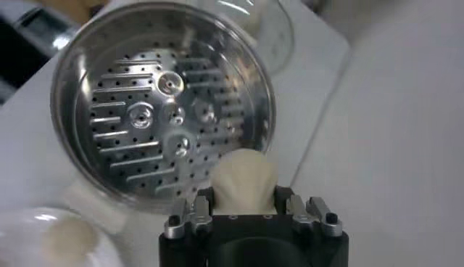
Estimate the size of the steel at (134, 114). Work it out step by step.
Physical size: about 29.3 cm
Endpoints: (70, 156), (246, 42)
Size in pixels = sqrt((246 - 70)^2 + (156 - 42)^2) = 210 px
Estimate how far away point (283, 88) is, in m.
0.65
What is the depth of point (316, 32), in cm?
72.6
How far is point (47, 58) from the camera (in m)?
0.89
